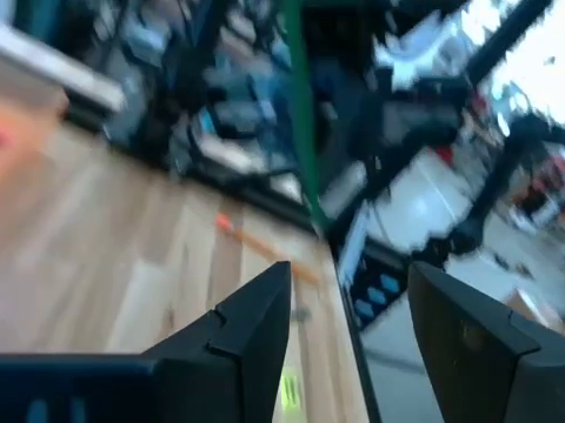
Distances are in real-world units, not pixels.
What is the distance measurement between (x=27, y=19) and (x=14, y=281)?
1739 millimetres

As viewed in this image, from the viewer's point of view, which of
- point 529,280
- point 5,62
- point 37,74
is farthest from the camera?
point 529,280

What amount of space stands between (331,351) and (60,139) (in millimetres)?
470

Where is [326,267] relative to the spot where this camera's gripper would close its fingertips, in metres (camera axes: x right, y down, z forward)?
(0.058, 0.079, 0.566)

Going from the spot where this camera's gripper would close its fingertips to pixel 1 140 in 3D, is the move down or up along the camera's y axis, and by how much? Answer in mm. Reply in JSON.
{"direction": "up", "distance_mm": 105}

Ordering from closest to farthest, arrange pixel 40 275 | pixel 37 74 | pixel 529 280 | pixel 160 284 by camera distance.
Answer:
pixel 40 275, pixel 160 284, pixel 37 74, pixel 529 280

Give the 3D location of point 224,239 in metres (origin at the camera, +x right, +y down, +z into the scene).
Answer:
(-0.084, 0.041, 0.577)

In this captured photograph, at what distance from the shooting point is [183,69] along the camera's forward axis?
21.64 inches

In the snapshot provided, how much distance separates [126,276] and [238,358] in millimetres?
414

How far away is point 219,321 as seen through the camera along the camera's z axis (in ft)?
0.233

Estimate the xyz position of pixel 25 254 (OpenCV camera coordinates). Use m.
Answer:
(-0.249, 0.042, 0.396)

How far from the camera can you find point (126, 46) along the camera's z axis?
100.09 inches

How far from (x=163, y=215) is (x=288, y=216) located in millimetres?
235

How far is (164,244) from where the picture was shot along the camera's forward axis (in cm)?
50.5

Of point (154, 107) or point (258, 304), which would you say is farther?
point (154, 107)

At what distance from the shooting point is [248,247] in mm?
594

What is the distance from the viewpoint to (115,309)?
40.2 cm

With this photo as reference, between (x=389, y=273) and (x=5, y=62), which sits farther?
(x=389, y=273)

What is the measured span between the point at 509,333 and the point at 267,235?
0.588 meters

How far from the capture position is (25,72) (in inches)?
22.35

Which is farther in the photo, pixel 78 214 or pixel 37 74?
pixel 37 74

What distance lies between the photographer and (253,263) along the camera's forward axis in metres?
0.572

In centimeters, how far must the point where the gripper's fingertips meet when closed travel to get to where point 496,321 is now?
4.5

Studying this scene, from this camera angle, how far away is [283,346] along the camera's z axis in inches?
3.70

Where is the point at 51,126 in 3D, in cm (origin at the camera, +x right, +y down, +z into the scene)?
(-31.4, -11.6, 55.3)

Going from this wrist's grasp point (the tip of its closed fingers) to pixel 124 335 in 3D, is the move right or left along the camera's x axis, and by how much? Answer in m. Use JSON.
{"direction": "left", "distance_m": 0.174}

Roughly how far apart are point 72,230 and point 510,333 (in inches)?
18.51
